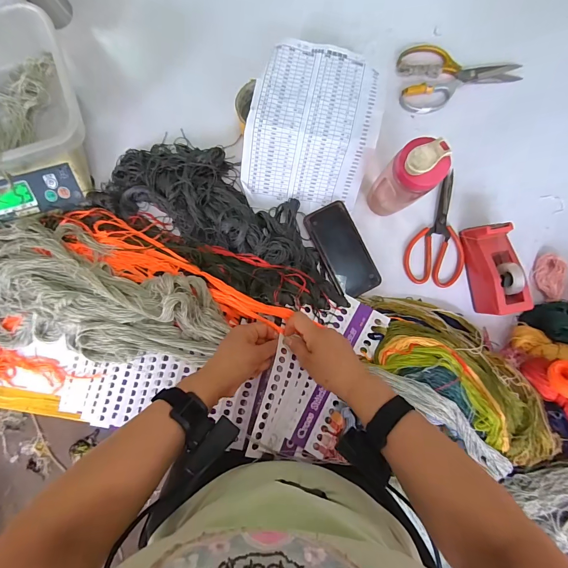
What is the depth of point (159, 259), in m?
0.507
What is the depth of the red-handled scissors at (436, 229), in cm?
57.8
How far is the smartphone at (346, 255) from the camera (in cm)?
57.0
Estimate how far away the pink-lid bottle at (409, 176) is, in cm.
48.3
